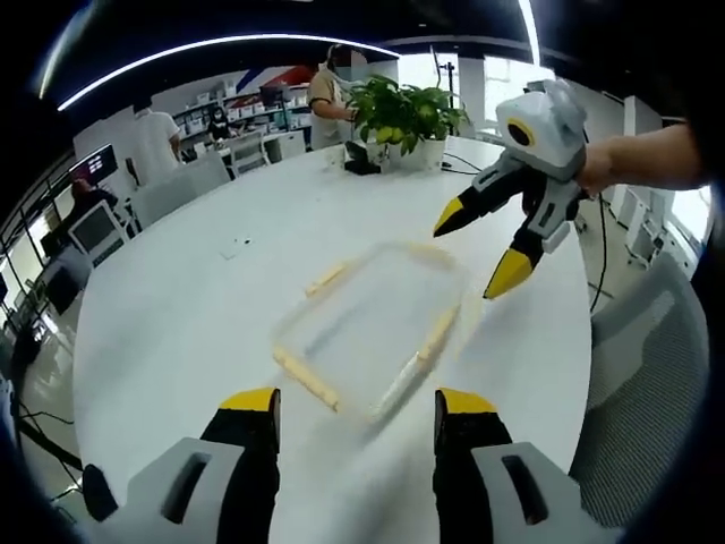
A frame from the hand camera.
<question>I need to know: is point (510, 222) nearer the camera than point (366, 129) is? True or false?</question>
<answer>true</answer>
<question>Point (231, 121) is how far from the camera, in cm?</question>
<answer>Approximately 397.2 cm.</answer>
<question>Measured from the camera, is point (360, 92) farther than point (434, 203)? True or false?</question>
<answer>true</answer>
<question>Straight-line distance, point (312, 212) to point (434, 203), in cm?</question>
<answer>Looks like 27.4 cm.</answer>
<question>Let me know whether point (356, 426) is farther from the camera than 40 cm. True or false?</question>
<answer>false</answer>
